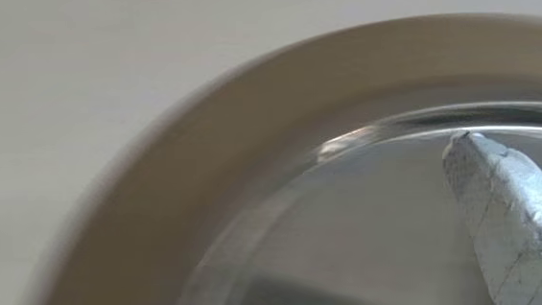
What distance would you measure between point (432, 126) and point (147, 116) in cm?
8.8

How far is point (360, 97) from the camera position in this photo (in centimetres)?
20.5

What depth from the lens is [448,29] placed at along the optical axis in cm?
22.8

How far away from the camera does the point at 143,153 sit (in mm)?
180

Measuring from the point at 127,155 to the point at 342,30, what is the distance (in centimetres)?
8.7

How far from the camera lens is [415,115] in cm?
20.5

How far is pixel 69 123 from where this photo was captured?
18.5 cm

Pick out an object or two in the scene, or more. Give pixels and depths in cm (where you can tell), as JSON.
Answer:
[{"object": "lid", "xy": [382, 221], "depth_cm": 18.6}, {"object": "bronze ring", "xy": [151, 174]}]

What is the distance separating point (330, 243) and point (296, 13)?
3.58 inches

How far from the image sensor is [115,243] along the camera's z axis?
0.162 meters

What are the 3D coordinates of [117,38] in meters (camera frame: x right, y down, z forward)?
(-0.052, -0.039, 0.209)

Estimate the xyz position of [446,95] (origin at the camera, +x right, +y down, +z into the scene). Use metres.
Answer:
(0.053, -0.017, 0.210)

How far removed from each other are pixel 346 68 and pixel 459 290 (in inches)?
3.02

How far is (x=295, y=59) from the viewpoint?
20.9 cm

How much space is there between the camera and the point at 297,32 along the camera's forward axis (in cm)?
22.5

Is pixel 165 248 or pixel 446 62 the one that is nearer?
pixel 165 248
